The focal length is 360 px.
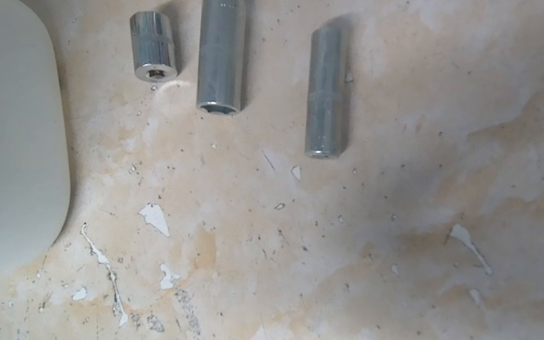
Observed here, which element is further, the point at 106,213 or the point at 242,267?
the point at 106,213

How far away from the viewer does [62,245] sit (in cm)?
20.6

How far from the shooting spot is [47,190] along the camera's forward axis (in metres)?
0.185

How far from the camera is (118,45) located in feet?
0.676

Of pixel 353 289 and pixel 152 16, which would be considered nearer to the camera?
pixel 353 289

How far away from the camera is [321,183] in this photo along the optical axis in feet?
0.520

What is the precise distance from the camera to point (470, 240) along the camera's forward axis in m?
0.137

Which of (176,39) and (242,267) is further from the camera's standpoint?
(176,39)

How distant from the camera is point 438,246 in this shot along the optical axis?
14.0 cm

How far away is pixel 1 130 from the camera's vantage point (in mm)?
165

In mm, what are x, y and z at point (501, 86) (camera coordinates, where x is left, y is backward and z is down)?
(-87, -140, -29)

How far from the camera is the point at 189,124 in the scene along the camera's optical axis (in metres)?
0.185

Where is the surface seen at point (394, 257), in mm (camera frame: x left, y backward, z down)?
(-50, -145, 34)

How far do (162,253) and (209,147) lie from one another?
5.6 centimetres

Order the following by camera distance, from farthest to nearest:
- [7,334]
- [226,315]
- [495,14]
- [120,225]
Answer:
[7,334]
[120,225]
[226,315]
[495,14]

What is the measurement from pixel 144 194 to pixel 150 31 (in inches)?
2.90

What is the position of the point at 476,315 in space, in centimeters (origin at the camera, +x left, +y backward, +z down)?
(-7.8, -13.2, 5.2)

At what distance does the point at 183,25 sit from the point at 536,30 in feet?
0.504

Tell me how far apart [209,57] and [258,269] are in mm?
90

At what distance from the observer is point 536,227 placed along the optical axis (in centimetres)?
13.0

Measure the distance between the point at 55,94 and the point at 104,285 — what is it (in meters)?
0.102

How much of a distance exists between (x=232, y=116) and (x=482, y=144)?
0.350ft

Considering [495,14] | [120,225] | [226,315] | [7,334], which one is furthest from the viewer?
[7,334]
